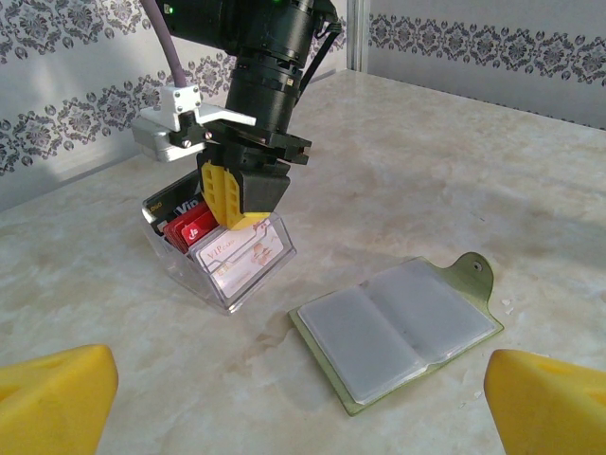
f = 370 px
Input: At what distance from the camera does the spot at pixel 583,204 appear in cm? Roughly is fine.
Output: 44
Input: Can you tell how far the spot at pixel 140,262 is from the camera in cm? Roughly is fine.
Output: 42
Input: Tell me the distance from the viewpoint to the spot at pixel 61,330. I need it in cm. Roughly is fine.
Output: 35
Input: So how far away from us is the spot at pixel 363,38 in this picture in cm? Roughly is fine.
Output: 87
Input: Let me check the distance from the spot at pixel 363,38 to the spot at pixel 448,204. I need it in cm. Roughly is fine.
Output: 59
